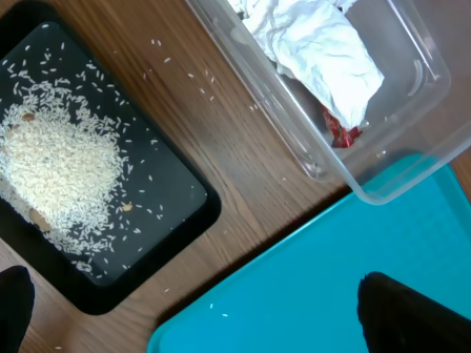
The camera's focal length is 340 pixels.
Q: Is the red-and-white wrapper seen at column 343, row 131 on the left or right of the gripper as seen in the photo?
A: Right for the red-and-white wrapper seen at column 343, row 131.
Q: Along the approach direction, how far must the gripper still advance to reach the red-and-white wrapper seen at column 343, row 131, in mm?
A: 241 millimeters more.
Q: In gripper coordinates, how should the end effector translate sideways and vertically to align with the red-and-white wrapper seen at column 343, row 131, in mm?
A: It's 140 millimeters to the right and 45 millimeters down.
